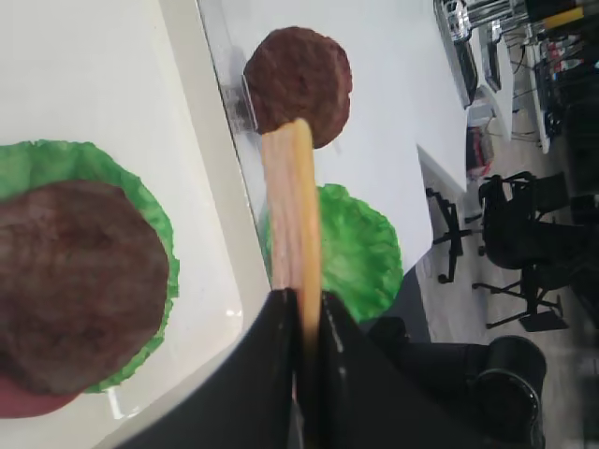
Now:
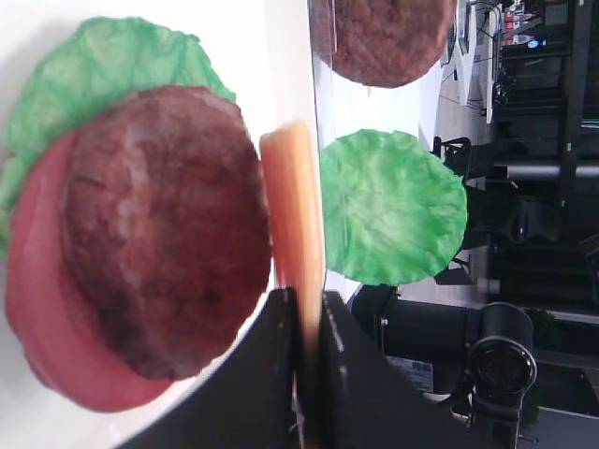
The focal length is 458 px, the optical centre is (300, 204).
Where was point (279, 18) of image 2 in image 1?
[201, 110]
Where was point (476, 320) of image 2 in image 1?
[478, 355]
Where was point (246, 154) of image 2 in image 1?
[132, 222]
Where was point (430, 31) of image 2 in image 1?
[331, 98]
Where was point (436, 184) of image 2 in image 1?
[369, 226]
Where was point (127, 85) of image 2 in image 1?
[28, 187]
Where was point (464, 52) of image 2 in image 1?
[496, 90]
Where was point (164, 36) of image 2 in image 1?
[63, 147]
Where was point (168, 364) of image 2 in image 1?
[43, 382]
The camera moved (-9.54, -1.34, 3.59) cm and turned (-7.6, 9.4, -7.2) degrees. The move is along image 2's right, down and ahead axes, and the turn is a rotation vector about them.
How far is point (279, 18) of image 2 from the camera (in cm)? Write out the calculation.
Match in image 1: (201, 110)
Lens distortion: small
Without the rotation = (201, 110) rotated by (7.6, -9.4, 7.2) degrees = (131, 20)
Shift in x = 131 - 279 = -148 px
Pixels from centre = 131 - 300 = -169 px
Depth = (focal length · move right - pixels from centre · move ahead) / shift = (458 · (-9.54) - (-169) · 3.59) / (-148) = (-4369.32 - (-606.71)) / (-148) = -3762.61 / (-148) = 25.4 cm
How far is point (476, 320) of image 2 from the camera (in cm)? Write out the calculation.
Match in image 1: (478, 355)
Lens distortion: small
Without the rotation = (478, 355) rotated by (7.6, -9.4, 7.2) degrees = (377, 300)
Shift in x = 377 - 476 = -99 px
Pixels from centre = 377 - 300 = 77 px
Depth = (focal length · move right - pixels from centre · move ahead) / shift = (458 · (-9.54) - 77 · 3.59) / (-99) = (-4369.32 - 276.43) / (-99) = -4645.75 / (-99) = 46.9 cm
